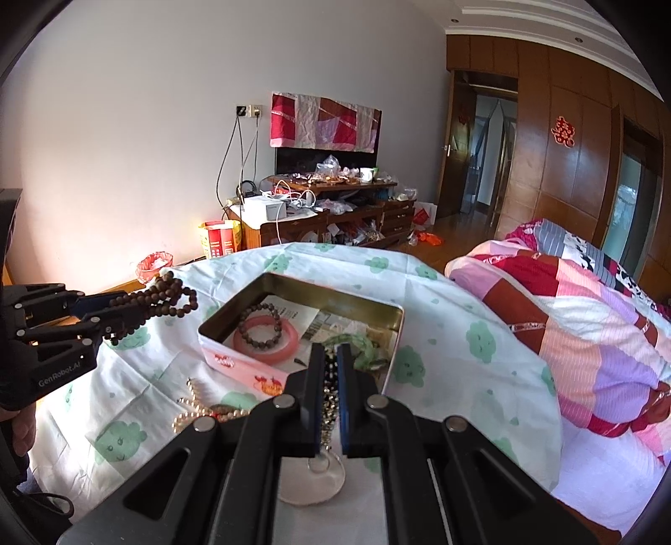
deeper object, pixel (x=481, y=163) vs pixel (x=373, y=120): pixel (x=481, y=163)
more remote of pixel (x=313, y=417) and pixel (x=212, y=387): pixel (x=212, y=387)
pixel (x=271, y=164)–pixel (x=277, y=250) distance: 51 in
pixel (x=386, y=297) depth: 16 in
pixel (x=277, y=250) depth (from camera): 19 in
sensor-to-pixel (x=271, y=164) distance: 60 in
